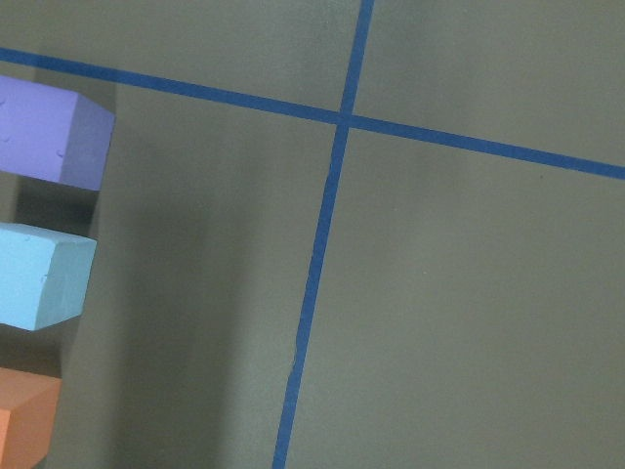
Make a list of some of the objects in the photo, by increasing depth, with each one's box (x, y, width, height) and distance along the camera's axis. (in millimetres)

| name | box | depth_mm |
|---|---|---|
| light blue block | [0, 223, 97, 107] | 287 |
| purple block | [0, 76, 114, 115] | 287 |
| orange block | [0, 367, 62, 102] | 308 |

